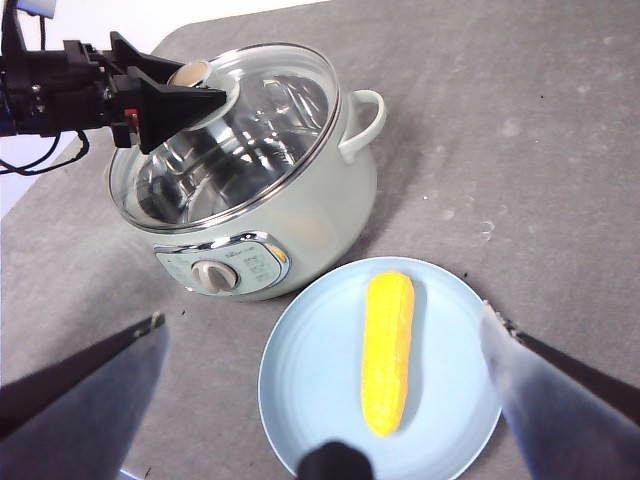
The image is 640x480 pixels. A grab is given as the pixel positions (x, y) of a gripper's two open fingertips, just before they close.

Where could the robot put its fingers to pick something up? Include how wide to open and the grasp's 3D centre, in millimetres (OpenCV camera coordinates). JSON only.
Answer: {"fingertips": [[359, 353], [426, 356]], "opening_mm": 56, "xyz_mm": [52, 96, 372]}

